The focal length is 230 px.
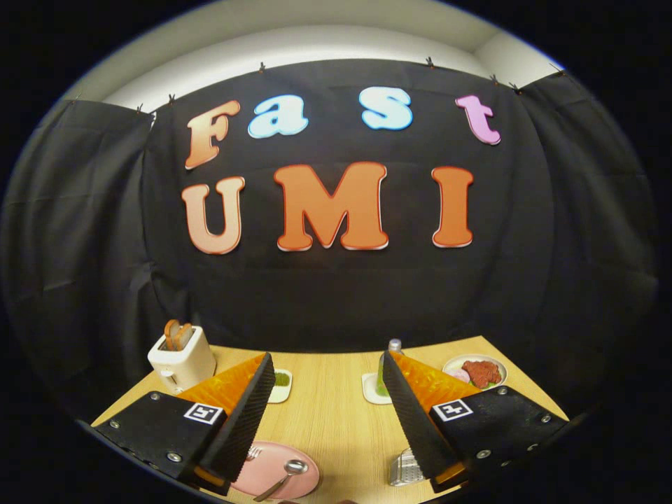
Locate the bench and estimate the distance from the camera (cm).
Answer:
(330,414), 40.8 cm

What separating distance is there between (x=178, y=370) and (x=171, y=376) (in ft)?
0.10

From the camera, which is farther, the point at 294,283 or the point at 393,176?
the point at 294,283

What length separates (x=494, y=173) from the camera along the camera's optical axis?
0.66m

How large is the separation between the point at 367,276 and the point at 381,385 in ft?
1.32

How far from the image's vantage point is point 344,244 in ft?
2.42

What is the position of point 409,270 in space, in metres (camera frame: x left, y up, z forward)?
(-0.248, -0.070, 0.747)

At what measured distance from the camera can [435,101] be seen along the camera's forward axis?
0.63 metres

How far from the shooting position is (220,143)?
70.1 centimetres

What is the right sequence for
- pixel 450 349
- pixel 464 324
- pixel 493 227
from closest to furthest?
pixel 450 349 → pixel 493 227 → pixel 464 324

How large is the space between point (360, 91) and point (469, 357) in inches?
43.23

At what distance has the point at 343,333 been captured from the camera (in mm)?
803

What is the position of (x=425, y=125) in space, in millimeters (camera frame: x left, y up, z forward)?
(-317, 515, 649)

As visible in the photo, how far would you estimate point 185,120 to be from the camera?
0.69 meters

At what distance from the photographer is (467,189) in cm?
68.1

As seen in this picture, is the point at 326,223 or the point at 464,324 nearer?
the point at 326,223

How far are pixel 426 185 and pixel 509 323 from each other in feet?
2.59

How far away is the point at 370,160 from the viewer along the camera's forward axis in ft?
2.24
